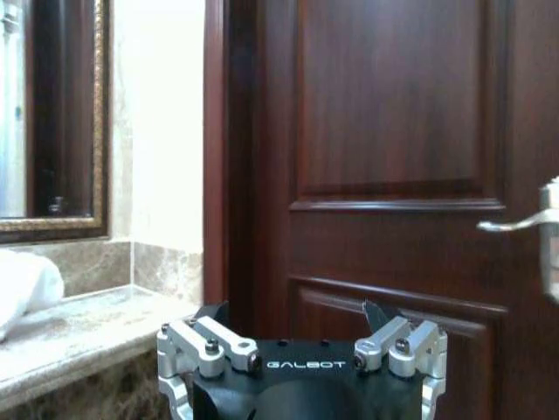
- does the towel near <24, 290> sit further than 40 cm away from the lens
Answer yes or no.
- yes
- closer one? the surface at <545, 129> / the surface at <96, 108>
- the surface at <545, 129>
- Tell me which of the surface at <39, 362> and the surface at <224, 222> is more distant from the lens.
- the surface at <224, 222>
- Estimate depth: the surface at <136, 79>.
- 98.1 cm
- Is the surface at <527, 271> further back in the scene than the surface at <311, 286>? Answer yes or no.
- no
